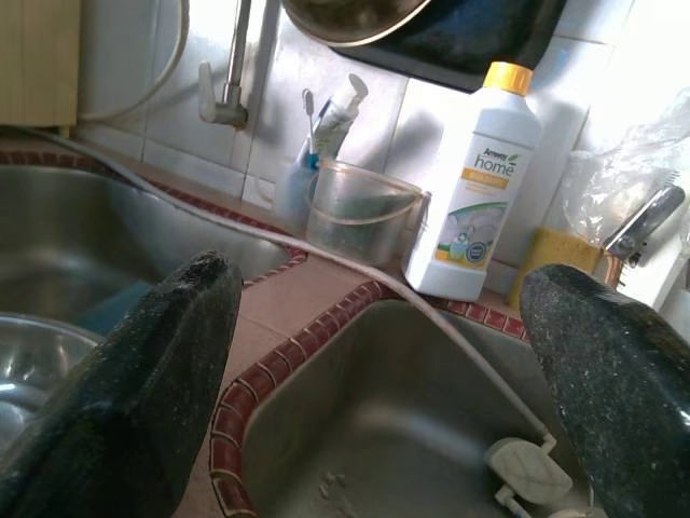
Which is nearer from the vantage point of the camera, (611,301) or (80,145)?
(611,301)

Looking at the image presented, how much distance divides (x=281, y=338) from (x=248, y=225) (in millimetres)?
259

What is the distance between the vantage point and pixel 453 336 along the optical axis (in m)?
0.425

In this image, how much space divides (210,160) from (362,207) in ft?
0.996

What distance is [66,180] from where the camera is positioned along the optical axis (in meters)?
0.579

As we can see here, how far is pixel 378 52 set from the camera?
0.478 metres

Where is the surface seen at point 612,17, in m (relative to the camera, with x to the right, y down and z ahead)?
(0.261, -0.233, 0.423)

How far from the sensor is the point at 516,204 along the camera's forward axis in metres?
0.484

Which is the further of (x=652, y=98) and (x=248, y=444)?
(x=652, y=98)

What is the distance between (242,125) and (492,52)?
1.089ft

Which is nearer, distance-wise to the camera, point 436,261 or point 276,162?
point 436,261

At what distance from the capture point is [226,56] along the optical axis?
0.583 m

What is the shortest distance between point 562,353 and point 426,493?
38.5 cm

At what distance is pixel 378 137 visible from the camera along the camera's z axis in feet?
1.740

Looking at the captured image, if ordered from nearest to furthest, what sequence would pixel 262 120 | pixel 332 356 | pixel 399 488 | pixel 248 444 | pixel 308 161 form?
1. pixel 248 444
2. pixel 332 356
3. pixel 399 488
4. pixel 308 161
5. pixel 262 120

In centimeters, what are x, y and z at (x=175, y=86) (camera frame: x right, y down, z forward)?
(-24.9, -24.3, 62.3)

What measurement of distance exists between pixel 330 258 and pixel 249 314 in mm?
154

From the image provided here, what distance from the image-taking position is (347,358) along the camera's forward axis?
39.3 centimetres

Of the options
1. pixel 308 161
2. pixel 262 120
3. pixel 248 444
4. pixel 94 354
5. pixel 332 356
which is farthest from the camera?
pixel 262 120

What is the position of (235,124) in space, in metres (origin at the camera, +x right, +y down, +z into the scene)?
(-0.150, -0.176, 0.581)

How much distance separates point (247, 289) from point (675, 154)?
13.72 inches

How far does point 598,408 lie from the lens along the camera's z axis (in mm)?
73

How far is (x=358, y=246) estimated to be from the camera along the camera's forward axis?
442 millimetres
